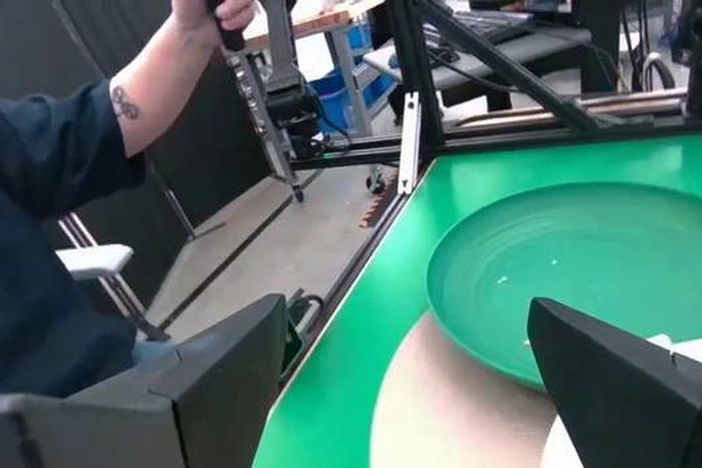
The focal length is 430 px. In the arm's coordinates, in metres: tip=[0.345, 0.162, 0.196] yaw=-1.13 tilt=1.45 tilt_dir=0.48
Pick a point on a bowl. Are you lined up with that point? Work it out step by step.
Bowl: at (604, 285)
Where the gripper would land if lowered vertically: below the image
Offset right in the image: about 0.140 m
Offset up in the image: about 0.213 m
Image right, in the arm's axes = (cos(yaw), sin(yaw)) = (cos(-1.13), sin(-1.13)) = (0.427, -0.904)
Image up, in the arm's axes = (-sin(yaw), cos(yaw)) = (0.904, 0.427)
Move = offset right * image right + offset up * image up = 0.140 * (0.427, -0.904) + 0.213 * (0.904, 0.427) = (0.252, -0.036) m
New position = tip + move = (0.345, 0.162) + (0.252, -0.036) = (0.597, 0.126) m
Distance to move = sqrt(0.252^2 + (-0.036)^2) = 0.255 m
Lined up (within 0.02 m)? 0.255 >= 0.02, so no
